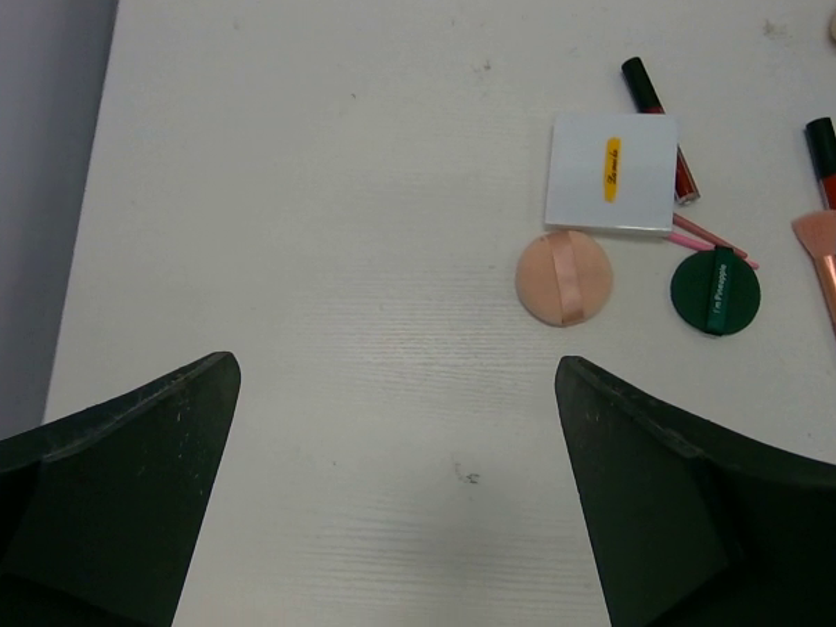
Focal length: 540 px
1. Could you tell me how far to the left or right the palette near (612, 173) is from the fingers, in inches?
4.9 in right
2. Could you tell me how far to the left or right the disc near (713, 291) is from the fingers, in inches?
7.1 in right
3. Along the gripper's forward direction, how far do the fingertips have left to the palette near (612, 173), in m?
0.191 m
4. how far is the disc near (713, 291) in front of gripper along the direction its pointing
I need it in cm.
12.7 cm
